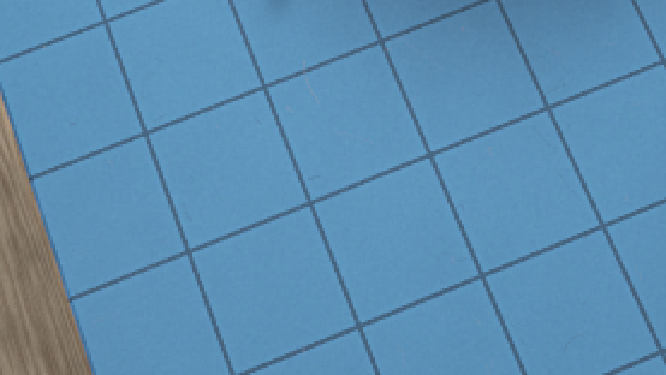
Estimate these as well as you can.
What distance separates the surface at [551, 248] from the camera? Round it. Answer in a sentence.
The camera sees the surface at [551, 248] at a depth of 13 in.
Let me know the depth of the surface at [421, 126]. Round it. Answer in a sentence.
The surface at [421, 126] appears at a camera distance of 14 in.
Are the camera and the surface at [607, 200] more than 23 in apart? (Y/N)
N
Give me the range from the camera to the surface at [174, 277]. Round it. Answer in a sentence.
The picture puts the surface at [174, 277] at a depth of 13 in.
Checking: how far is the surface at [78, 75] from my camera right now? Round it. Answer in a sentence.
The camera depth at the surface at [78, 75] is 14 in.
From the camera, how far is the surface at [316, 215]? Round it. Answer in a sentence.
Relative to the camera, the surface at [316, 215] sits at a depth of 13 in.
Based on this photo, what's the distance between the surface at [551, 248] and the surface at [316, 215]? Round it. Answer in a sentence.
As the crow flies, the surface at [551, 248] to the surface at [316, 215] is 4 in.
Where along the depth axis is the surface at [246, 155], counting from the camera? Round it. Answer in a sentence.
The camera depth at the surface at [246, 155] is 14 in.
